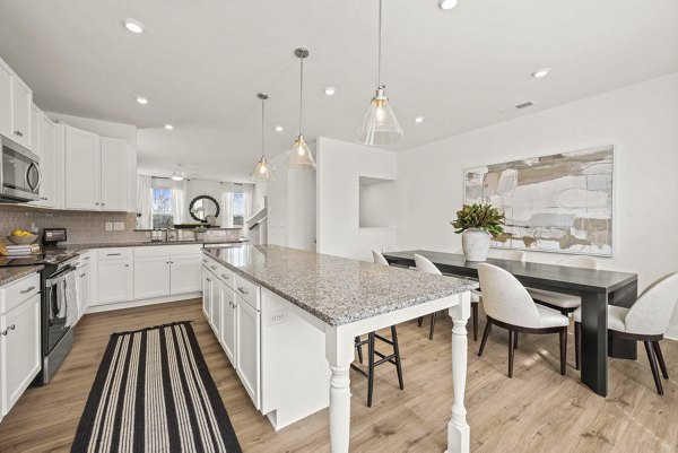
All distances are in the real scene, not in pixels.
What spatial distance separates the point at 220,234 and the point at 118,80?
3002 millimetres

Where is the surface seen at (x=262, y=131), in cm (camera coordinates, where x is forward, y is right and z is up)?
(433, -117, 145)

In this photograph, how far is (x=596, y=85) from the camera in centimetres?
288

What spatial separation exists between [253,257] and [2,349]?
4.83ft

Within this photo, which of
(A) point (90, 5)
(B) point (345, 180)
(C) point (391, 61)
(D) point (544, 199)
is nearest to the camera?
(A) point (90, 5)

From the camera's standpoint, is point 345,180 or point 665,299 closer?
point 665,299

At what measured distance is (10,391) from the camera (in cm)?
165

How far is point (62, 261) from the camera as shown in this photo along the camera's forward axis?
231cm

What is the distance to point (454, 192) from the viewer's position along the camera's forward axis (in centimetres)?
454

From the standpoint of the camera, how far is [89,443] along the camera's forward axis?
1.50 meters

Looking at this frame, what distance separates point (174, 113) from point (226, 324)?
2.88m

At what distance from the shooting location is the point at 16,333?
67.3 inches

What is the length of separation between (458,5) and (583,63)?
1.56m

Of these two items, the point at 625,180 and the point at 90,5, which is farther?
the point at 625,180

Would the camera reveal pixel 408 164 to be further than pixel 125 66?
Yes

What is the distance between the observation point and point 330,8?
6.00 feet

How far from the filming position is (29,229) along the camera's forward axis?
3.27 metres

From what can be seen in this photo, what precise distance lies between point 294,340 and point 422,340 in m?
1.62

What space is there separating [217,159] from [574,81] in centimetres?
614

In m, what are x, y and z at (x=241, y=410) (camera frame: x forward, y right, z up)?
(1.76, -0.61, -1.14)

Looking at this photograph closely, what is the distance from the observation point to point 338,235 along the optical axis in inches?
186

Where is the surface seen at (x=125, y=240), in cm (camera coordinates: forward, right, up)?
(407, -306, -19)

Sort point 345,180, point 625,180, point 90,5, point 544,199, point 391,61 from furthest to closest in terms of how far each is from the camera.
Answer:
point 345,180, point 544,199, point 625,180, point 391,61, point 90,5
